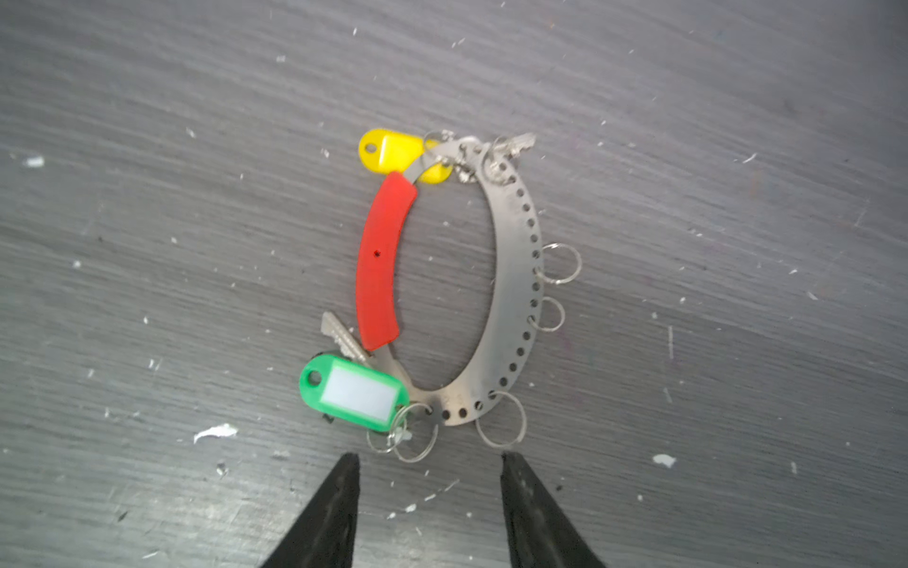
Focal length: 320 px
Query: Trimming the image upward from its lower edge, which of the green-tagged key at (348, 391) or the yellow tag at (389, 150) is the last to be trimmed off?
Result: the yellow tag
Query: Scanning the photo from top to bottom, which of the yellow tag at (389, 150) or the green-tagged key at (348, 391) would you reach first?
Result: the yellow tag
